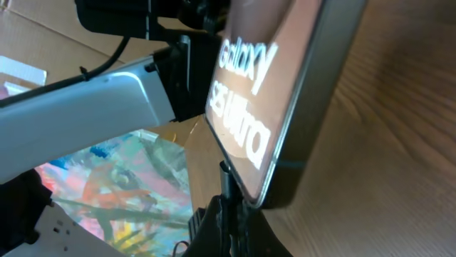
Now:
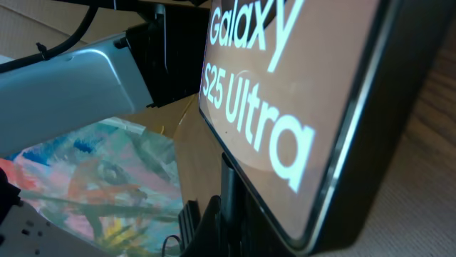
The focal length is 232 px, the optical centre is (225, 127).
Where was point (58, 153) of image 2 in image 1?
[75, 157]
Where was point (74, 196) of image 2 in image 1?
[88, 200]
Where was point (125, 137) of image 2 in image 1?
[139, 144]
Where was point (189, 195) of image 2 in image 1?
[199, 203]
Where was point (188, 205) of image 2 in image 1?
[198, 212]
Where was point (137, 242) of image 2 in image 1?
[146, 247]
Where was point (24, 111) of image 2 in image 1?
[67, 124]
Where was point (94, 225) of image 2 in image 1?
[105, 229]
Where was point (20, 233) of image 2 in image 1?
[52, 231]
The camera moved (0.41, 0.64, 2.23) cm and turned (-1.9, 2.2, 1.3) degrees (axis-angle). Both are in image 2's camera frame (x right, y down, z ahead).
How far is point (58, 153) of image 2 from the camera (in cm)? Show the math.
Same point in image 1: (75, 157)
Lens distortion: small
With the camera's turn undone = (75, 157) rotated by (1.9, -2.2, -1.3) degrees = (63, 153)
Disparity in x = 63 − 58 = 5 px, too small to triangulate
Depth by eye ≈ 80.0 cm
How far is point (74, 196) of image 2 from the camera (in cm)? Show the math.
Same point in image 1: (88, 200)
Lens distortion: small
With the camera's turn undone = (88, 200) rotated by (1.9, -2.2, -1.3) degrees = (79, 196)
Disparity in x = 79 − 74 = 5 px, too small to triangulate
Depth by eye ≈ 92.4 cm
